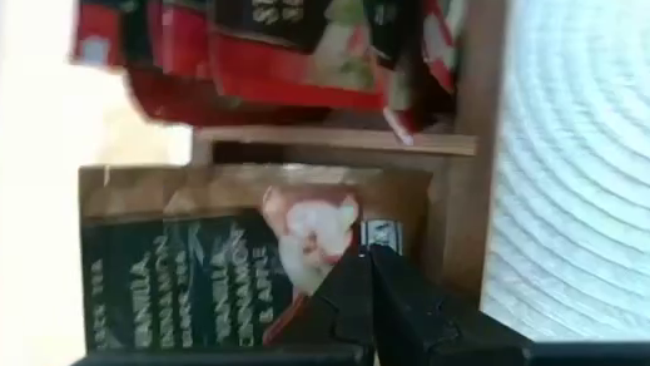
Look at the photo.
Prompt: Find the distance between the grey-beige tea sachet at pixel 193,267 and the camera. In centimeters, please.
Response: 10.0 cm.

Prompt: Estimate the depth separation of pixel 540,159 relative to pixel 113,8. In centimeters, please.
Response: 3.1 cm.

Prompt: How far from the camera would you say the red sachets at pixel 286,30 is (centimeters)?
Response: 8.8 cm.

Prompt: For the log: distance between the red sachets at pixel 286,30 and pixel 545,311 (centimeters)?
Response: 10.3 cm.

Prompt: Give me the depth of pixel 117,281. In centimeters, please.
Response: 9.6 cm.

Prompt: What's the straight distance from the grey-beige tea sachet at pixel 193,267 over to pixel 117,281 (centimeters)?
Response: 1.8 cm.

